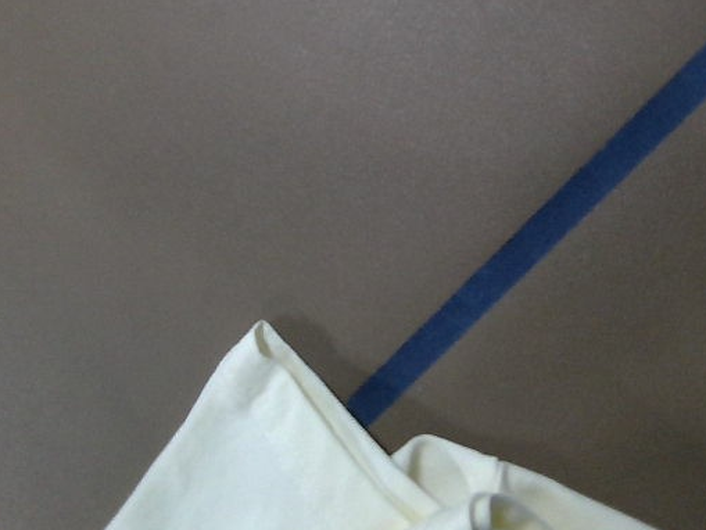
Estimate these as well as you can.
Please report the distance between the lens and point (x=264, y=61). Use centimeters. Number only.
20.1
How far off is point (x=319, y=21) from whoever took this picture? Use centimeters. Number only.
19.4
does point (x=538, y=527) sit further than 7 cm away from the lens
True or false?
true
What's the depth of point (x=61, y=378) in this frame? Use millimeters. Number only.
225
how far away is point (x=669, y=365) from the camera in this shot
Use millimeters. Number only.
161
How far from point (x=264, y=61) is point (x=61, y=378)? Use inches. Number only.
5.0
